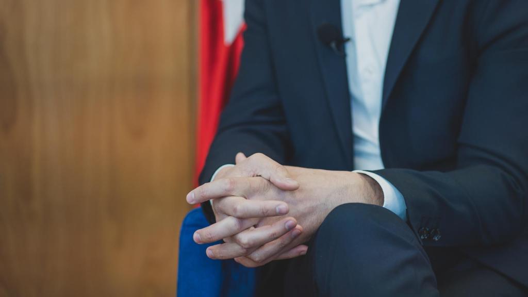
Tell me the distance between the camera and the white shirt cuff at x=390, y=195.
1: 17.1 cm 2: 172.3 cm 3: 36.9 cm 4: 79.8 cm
4: 79.8 cm

